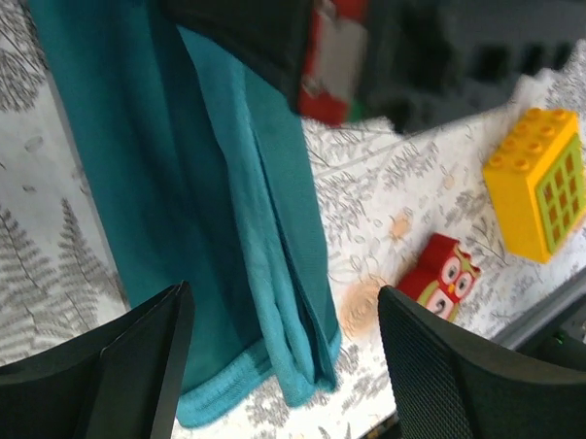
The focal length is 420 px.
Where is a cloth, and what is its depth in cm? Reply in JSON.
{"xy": [208, 223], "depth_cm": 17.3}
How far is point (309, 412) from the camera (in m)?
0.257
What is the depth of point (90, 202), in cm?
14.9
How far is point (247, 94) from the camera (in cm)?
16.0
